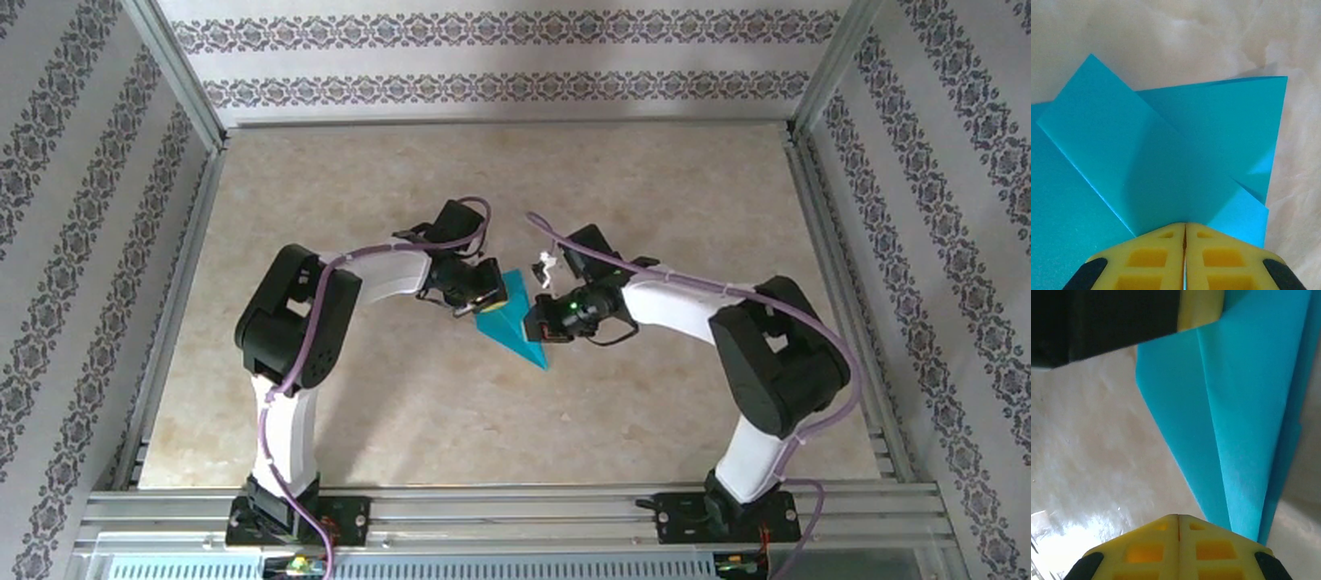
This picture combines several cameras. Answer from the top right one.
Q1. If the end effector should aim straight at the paper at (1175, 151), what in-plane move is needed?
A1. 0.00 m left, 0.04 m up

